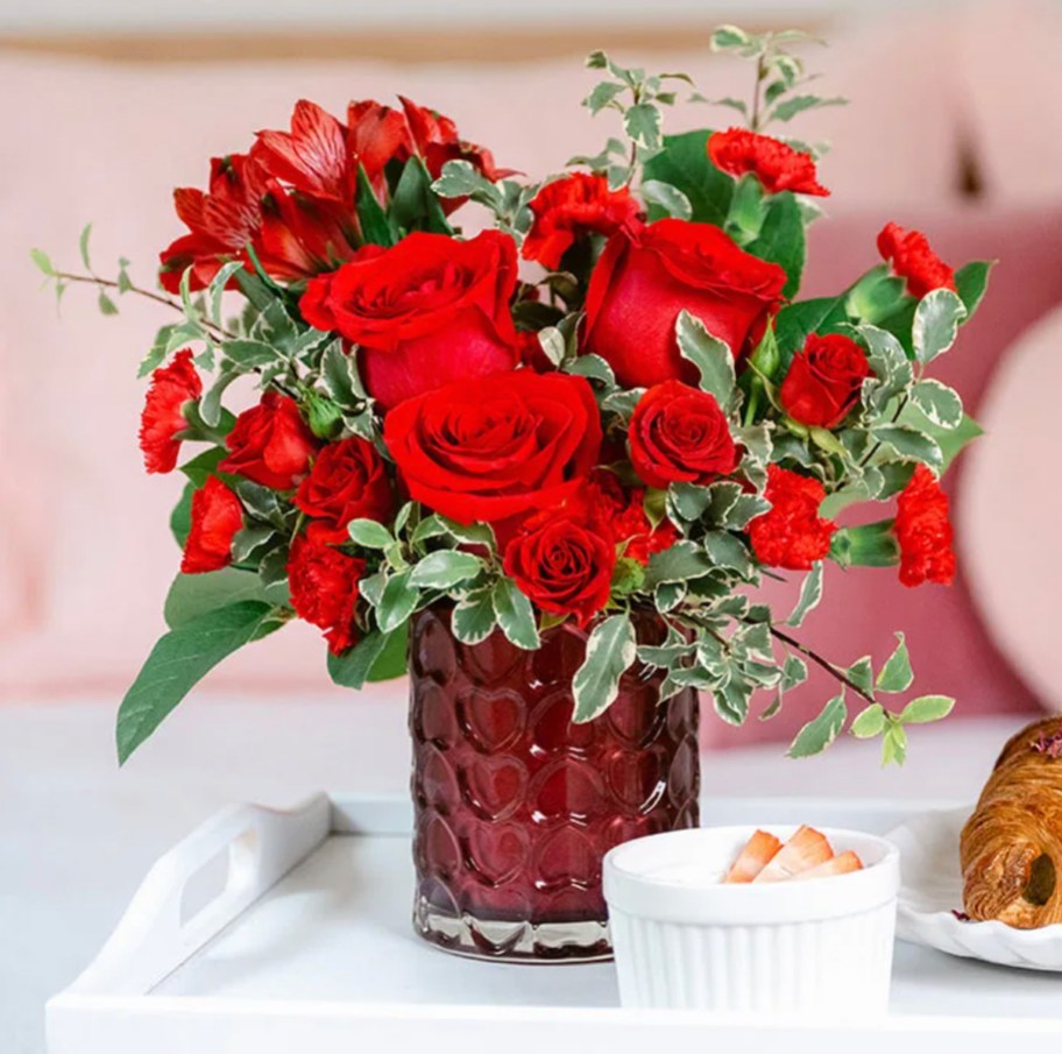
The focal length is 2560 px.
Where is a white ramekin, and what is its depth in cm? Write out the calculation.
Location: (751, 926)
Edges: (609, 914), (891, 940)
Size in pixels = √((891 − 609)² + (940 − 914)²) = 283 px
Actual size ≈ 8.8 cm
Depth = focal length × actual size / size in pixels = 2560 × 8.8 / 283 = 79.6 cm
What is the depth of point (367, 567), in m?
0.88
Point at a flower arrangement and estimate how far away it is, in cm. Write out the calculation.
Location: (545, 397)
Edges: (154, 390), (971, 425)
Size in pixels = √((971 − 154)² + (425 − 390)²) = 818 px
Actual size ≈ 27.6 cm
Depth = focal length × actual size / size in pixels = 2560 × 27.6 / 818 = 86.4 cm
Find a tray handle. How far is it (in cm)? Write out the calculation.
Location: (172, 883)
Edges: (77, 992), (324, 794)
Size in pixels = √((324 − 77)² + (992 − 794)²) = 317 px
Actual size ≈ 11.8 cm
Depth = focal length × actual size / size in pixels = 2560 × 11.8 / 317 = 95.3 cm
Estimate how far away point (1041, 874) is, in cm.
89.0
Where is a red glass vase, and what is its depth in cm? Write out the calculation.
Location: (532, 786)
Edges: (504, 957), (560, 625)
Size in pixels = √((560 − 504)² + (957 − 625)²) = 337 px
Actual size ≈ 11.9 cm
Depth = focal length × actual size / size in pixels = 2560 × 11.9 / 337 = 90.4 cm
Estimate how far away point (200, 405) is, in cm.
87.1
